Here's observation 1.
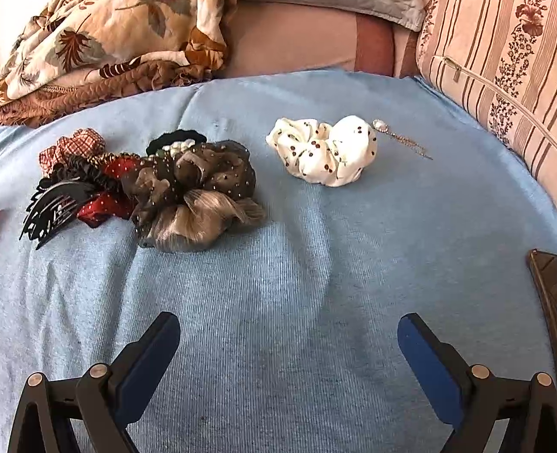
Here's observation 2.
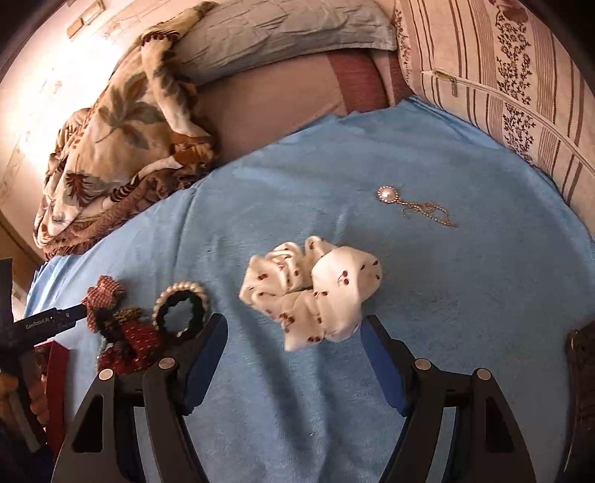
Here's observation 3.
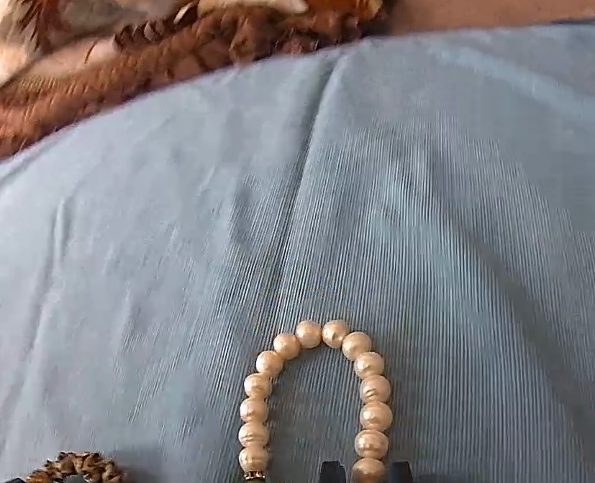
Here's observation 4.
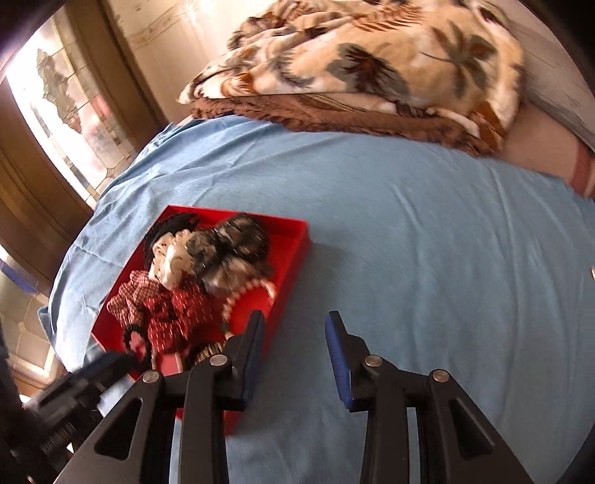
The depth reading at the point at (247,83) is 382 mm.
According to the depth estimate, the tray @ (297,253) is 231 mm from the camera.
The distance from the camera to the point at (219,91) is 429 mm.
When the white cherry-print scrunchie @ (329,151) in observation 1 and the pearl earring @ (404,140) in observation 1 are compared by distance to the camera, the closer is the white cherry-print scrunchie.
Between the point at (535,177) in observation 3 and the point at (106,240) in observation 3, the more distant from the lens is the point at (106,240) in observation 3.
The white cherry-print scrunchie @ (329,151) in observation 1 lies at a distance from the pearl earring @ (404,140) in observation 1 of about 146 mm.
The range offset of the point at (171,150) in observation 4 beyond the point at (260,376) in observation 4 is 316 mm.
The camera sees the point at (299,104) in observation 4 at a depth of 399 mm.
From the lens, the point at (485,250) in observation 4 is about 206 mm away.
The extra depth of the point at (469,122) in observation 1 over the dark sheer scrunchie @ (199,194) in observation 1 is 161 mm.
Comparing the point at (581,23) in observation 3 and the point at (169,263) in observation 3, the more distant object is the point at (581,23) in observation 3.
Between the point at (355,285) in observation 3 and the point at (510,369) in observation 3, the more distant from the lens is the point at (355,285) in observation 3.
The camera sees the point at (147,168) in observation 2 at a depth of 343 mm.
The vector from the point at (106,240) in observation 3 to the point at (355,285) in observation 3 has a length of 151 mm.
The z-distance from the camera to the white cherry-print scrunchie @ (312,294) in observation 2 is 125 mm.
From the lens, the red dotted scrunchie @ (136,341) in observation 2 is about 155 mm away.
